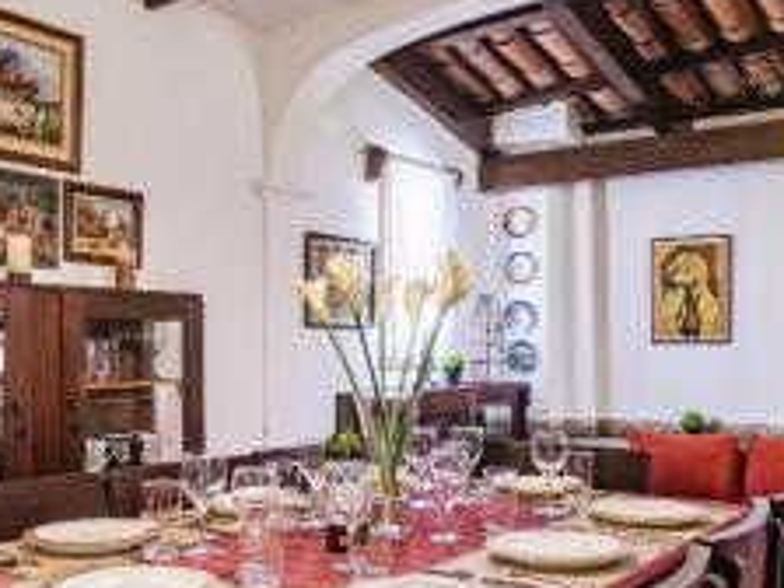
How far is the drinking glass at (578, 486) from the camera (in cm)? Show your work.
Edge pixels: (582, 449), (575, 516)
Actual size ≈ 18.9 cm
Apparent size = √((582 - 575)² + (516 - 449)²) = 67 px
Focal length ≈ 880 px
Depth = focal length · actual size / apparent size = 880 · 18.9 / 67 = 248.2 cm
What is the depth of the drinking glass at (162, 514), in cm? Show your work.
Edge pixels: (162, 477), (162, 562)
Actual size ≈ 19.2 cm
Apparent size = 562 - 477 = 85 px
Depth = focal length · actual size / apparent size = 880 · 19.2 / 85 = 198.8 cm
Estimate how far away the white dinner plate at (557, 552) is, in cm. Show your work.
Edge pixels: (486, 549), (630, 549)
Actual size ≈ 29.4 cm
Apparent size = 630 - 486 = 144 px
Depth = focal length · actual size / apparent size = 880 · 29.4 / 144 = 179.7 cm
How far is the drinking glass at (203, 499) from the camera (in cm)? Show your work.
Edge pixels: (204, 454), (204, 555)
Actual size ≈ 21.5 cm
Apparent size = 555 - 454 = 101 px
Depth = focal length · actual size / apparent size = 880 · 21.5 / 101 = 187.3 cm
